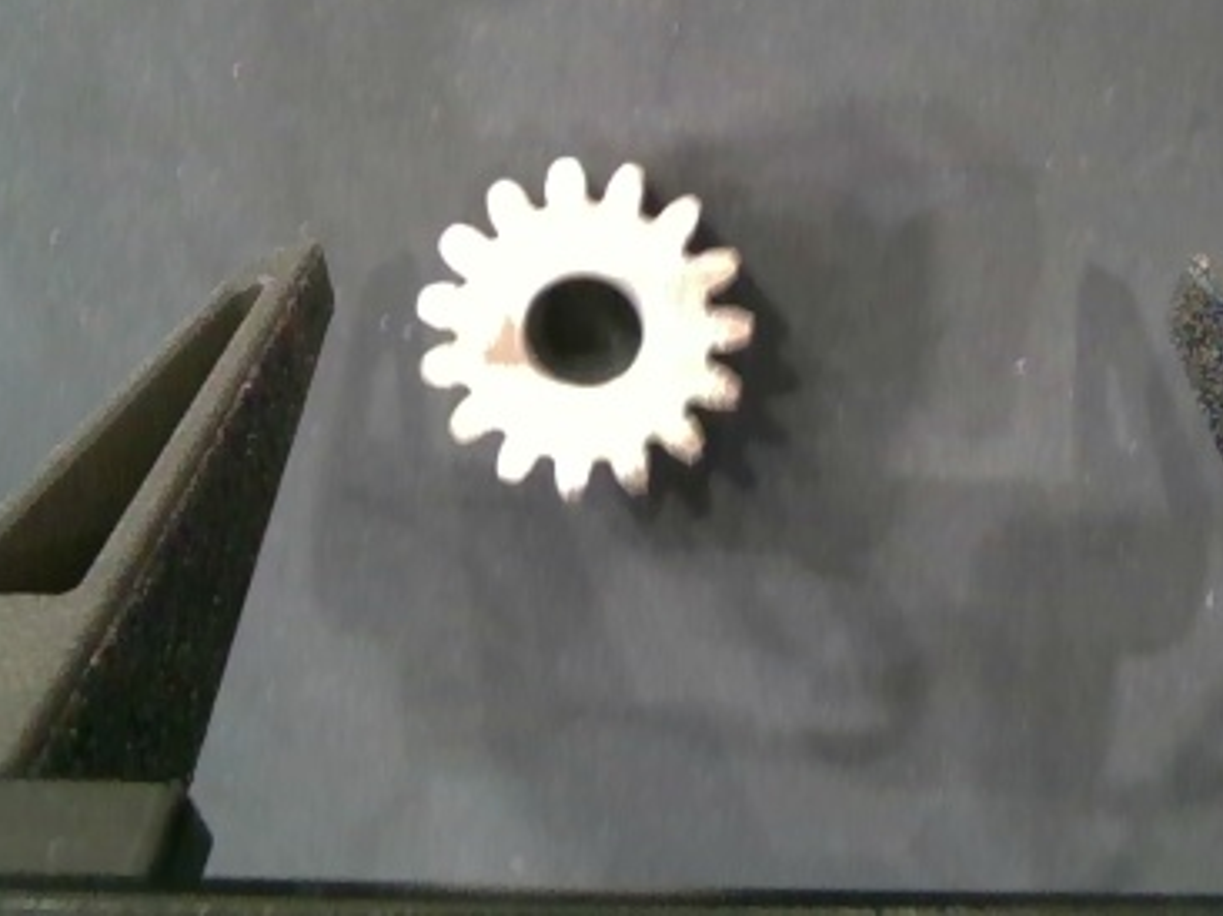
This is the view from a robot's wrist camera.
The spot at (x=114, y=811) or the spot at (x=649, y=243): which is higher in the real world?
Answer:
The spot at (x=114, y=811)
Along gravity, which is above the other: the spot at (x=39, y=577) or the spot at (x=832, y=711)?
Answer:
The spot at (x=39, y=577)
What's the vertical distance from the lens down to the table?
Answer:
Approximately 0.162 meters
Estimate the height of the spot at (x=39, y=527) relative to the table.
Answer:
Approximately 0.080 meters
